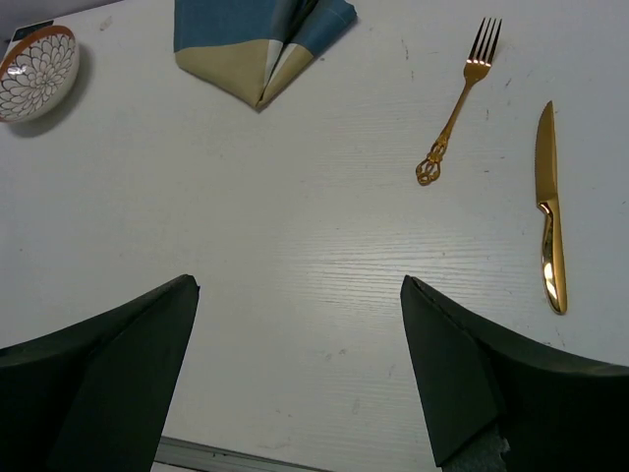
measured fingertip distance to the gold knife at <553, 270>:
0.294 m
